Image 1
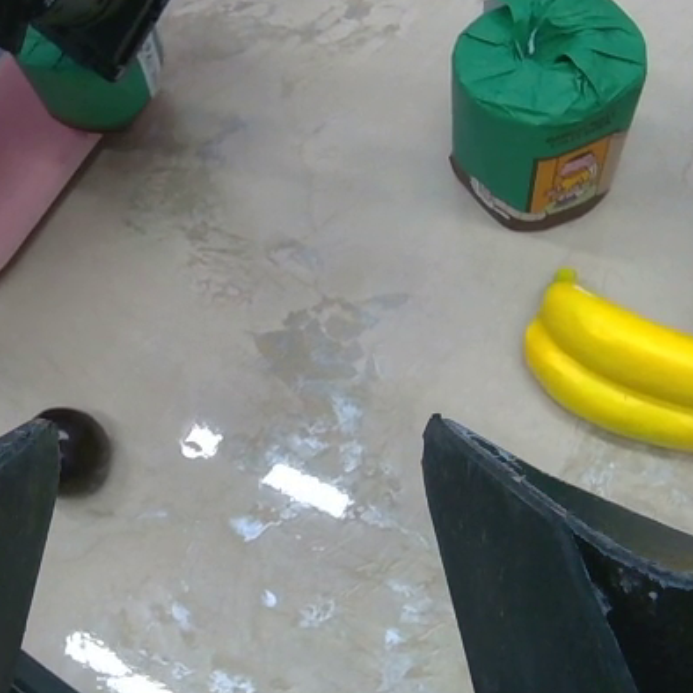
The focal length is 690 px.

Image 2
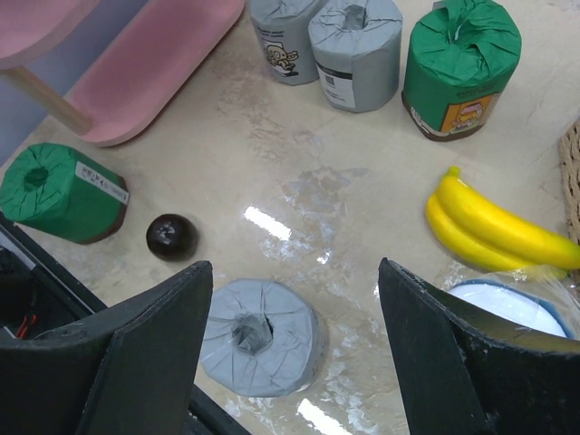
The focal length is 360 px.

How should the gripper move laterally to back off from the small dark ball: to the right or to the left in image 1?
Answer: Right.
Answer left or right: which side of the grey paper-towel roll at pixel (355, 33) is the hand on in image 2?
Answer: Left.
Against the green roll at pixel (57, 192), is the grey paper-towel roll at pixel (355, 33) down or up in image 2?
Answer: Up.
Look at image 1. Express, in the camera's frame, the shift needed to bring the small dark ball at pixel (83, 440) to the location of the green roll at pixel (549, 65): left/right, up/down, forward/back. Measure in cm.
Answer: 29.3 cm to the right, then 23.2 cm up, then 6.0 cm back.
